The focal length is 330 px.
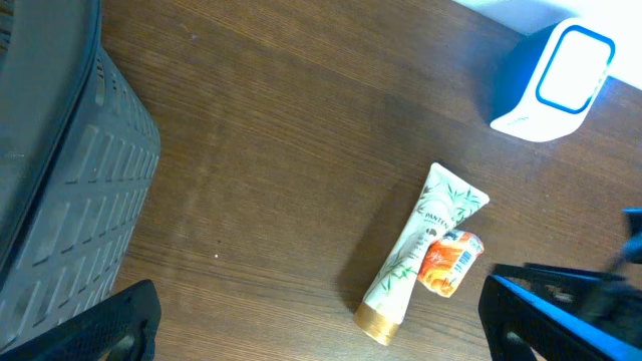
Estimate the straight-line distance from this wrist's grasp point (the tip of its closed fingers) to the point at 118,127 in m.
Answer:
0.15

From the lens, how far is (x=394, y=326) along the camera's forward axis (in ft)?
1.16

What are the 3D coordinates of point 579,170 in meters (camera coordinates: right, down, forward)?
(0.369, -0.016, 0.462)

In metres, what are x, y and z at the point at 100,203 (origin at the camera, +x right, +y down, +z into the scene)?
(-0.130, 0.012, 0.189)

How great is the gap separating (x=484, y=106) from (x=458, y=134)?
54mm

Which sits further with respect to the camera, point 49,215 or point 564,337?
point 49,215

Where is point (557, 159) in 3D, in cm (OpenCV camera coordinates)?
(33.2, -3.1, 45.4)

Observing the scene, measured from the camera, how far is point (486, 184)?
0.43 metres

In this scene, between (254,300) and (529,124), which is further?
(529,124)

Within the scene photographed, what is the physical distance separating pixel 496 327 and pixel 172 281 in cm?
34.5

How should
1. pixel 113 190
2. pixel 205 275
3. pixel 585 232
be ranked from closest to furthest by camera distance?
pixel 113 190 → pixel 205 275 → pixel 585 232

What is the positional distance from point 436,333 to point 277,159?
0.30 metres

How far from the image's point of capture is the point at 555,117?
37.8 centimetres

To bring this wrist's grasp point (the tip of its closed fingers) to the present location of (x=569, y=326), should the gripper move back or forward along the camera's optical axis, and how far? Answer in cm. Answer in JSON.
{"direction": "back", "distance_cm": 2.9}

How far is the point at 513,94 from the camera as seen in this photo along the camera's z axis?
39.3 cm

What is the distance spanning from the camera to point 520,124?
405 mm

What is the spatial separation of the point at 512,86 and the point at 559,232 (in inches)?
8.65

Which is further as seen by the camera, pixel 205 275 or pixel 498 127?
pixel 498 127

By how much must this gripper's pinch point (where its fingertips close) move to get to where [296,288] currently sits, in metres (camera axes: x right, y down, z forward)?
(-0.029, 0.090, 0.283)

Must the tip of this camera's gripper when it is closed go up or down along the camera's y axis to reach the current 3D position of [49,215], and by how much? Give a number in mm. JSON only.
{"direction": "up", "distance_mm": 20}

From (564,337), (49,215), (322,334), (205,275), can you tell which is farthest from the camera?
(322,334)

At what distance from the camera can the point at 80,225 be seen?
169 millimetres

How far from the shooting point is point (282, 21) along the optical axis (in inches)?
14.90

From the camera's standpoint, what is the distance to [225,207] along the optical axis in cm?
36.3

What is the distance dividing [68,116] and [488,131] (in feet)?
1.48

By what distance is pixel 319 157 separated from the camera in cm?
38.6

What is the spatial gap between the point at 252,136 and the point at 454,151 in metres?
0.26
